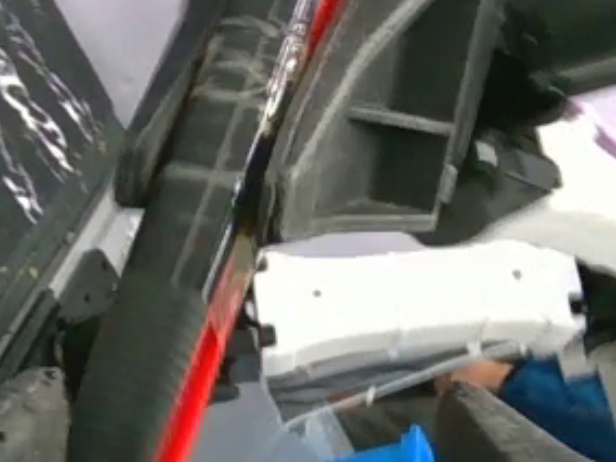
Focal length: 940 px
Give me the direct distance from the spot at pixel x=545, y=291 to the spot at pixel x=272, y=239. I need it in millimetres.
410 millimeters
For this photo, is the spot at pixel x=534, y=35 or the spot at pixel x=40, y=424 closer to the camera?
The spot at pixel x=40, y=424
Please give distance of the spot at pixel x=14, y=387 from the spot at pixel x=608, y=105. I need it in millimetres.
725 millimeters
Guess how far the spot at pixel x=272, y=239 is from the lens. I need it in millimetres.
177 millimeters
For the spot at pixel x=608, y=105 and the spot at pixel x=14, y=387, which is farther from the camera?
The spot at pixel x=608, y=105
